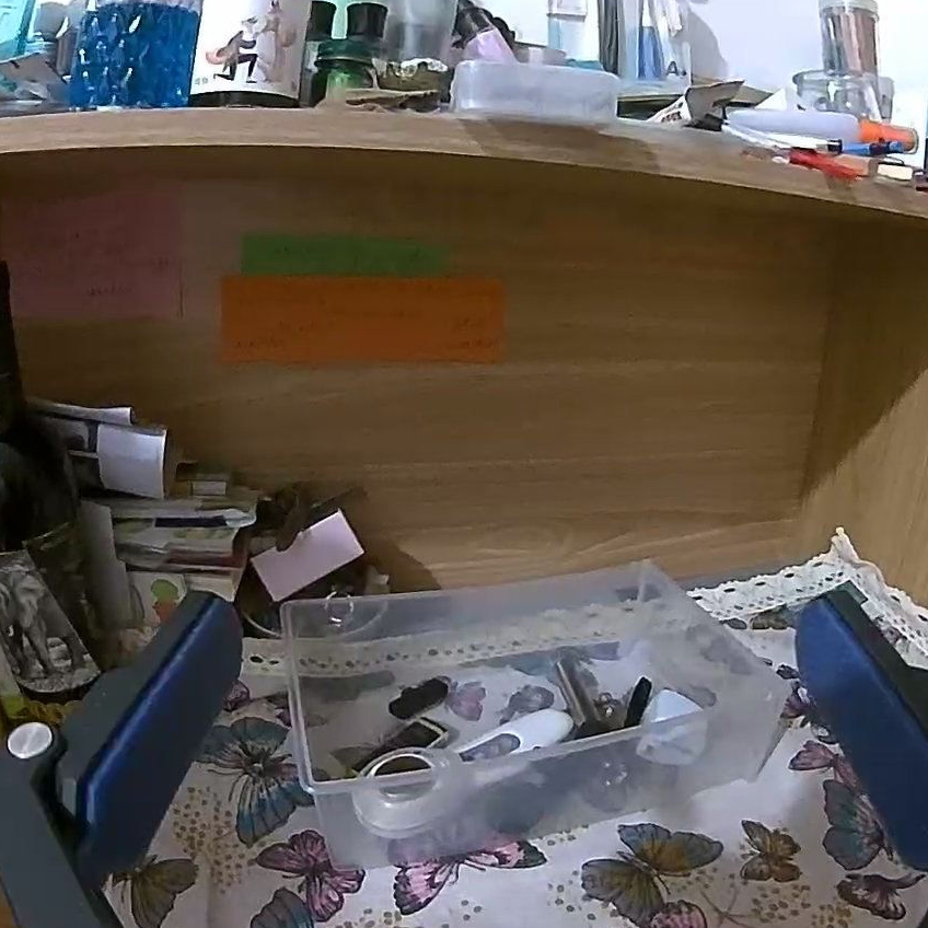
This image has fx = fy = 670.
Suppose the dark wine bottle at x=18, y=507 leans over sideways onto the orange sticky note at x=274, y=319. Which side of the dark wine bottle at x=18, y=507 should be propped, right or left, camera's view?
right

Suppose each object is pasted where the other one was. Is the orange sticky note now to the left or right of the dark wine bottle at x=18, y=507?
left

Looking from the bottom of the picture upward, is the orange sticky note seen earlier than the dark wine bottle at x=18, y=507?
no

Suppose the orange sticky note were placed in the dark wine bottle at x=18, y=507's spot. Would it appear smaller in the camera image than it does now?
no

Towing the dark wine bottle at x=18, y=507 and the orange sticky note away from the lens together, is the dark wine bottle at x=18, y=507 the trailing one?
yes

